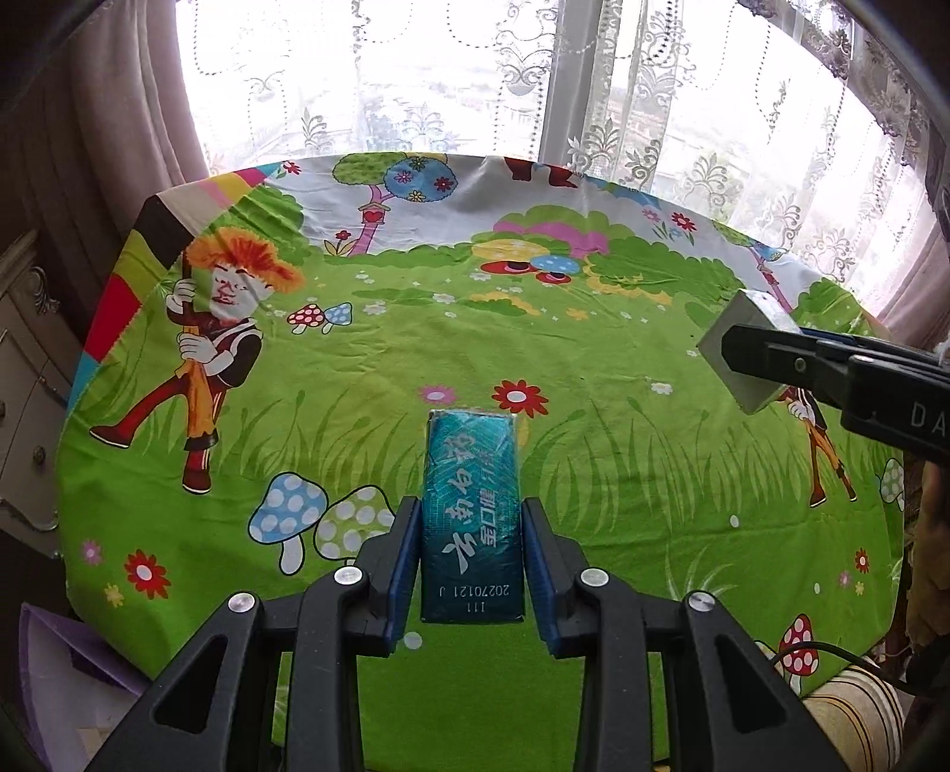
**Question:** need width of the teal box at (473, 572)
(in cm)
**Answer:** 3.0 centimeters or so.

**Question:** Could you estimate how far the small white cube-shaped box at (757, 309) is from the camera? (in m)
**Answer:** About 0.106 meters.

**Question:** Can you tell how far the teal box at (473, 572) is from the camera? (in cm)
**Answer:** Close to 10.1 centimeters.

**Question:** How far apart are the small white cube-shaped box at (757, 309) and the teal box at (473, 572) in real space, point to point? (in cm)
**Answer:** Estimated: 14.2 centimeters.

